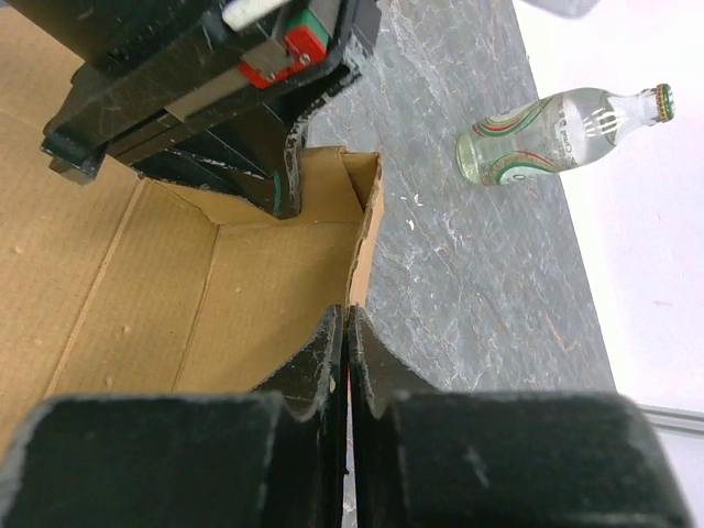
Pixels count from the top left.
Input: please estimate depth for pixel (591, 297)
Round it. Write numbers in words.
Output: sixty-six centimetres
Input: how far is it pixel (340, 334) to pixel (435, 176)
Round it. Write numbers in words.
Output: thirty centimetres
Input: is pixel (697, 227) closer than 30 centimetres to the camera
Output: no
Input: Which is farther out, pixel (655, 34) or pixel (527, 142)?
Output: pixel (655, 34)
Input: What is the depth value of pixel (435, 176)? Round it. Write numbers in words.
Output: thirty-nine centimetres
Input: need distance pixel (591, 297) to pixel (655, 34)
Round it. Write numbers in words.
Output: thirty-six centimetres
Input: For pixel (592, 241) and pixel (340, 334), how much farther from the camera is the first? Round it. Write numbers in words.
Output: fifty-three centimetres
